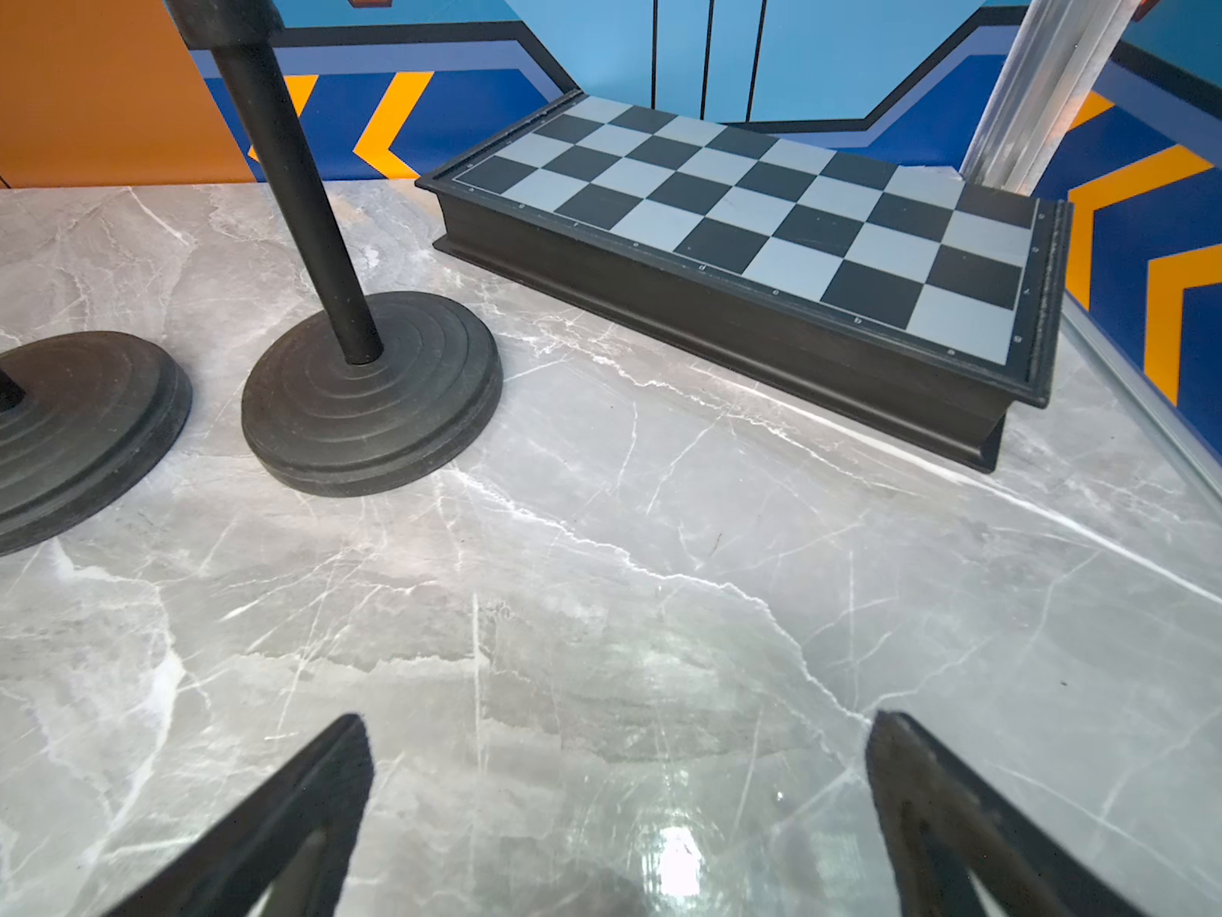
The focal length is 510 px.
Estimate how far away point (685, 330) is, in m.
0.257
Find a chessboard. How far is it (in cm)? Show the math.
Position in the image: (845, 259)
Opposite edges: (438, 169), (1053, 345)
Apparent span = sqrt((1053 - 438)^2 + (345 - 169)^2) = 640 px
Actual span ≈ 31.6 cm
Depth = focal length * actual span / apparent span = 510 * 31.6 / 640 = 25.2 cm
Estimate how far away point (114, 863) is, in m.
0.139
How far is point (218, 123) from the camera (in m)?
0.390
